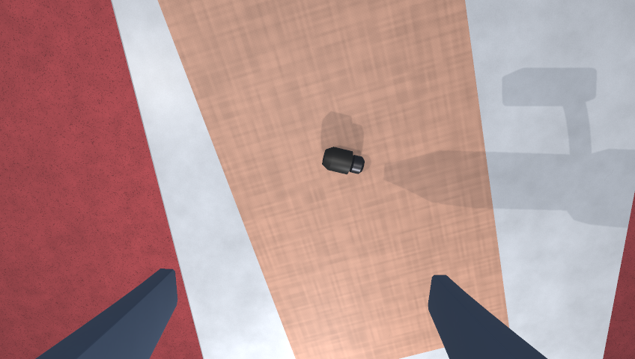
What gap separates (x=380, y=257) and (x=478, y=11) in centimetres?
27.3

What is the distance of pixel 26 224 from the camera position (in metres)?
1.171

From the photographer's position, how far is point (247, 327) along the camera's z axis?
401 millimetres

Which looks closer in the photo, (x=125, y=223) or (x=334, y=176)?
(x=334, y=176)

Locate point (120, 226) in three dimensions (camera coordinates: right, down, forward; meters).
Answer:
(-0.724, 0.175, 1.184)

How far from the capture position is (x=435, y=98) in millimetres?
327

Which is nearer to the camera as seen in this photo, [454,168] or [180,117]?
[180,117]

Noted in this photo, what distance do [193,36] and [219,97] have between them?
0.195ft

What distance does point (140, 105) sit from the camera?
321 mm

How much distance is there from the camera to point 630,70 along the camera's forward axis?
1.067 feet

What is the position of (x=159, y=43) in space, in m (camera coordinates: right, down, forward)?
(-0.149, -0.129, 0.306)

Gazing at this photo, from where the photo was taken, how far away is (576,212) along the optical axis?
0.369 metres

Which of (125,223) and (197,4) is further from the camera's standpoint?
(125,223)

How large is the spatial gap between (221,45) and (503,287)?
42.1cm

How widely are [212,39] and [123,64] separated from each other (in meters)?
0.918

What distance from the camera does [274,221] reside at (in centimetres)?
36.1

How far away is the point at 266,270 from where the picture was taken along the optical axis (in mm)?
378
